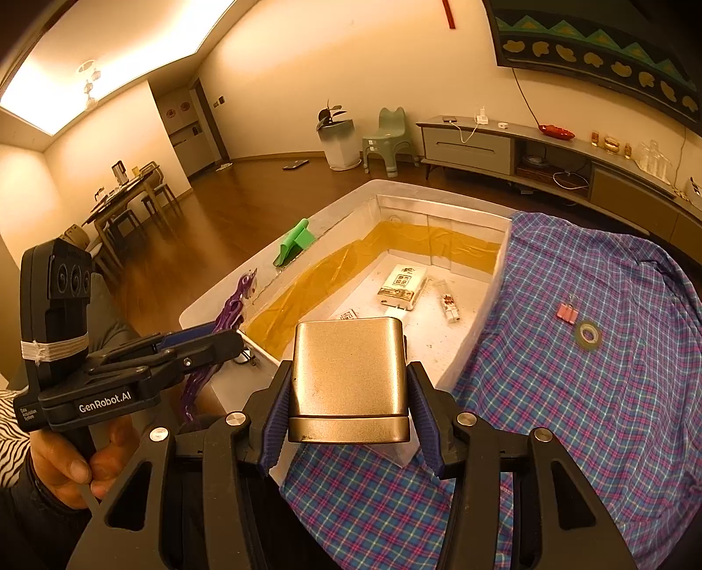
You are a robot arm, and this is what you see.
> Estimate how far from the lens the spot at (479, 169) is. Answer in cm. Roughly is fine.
It's about 138 cm away.
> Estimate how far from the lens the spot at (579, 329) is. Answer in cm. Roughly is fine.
It's about 28 cm away.
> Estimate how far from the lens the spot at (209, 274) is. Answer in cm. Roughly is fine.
It's about 157 cm away.
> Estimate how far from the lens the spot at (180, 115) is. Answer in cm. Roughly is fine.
It's about 363 cm away.
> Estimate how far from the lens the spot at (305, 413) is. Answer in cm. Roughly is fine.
It's about 9 cm away.
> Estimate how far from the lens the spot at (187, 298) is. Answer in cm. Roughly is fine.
It's about 145 cm away.
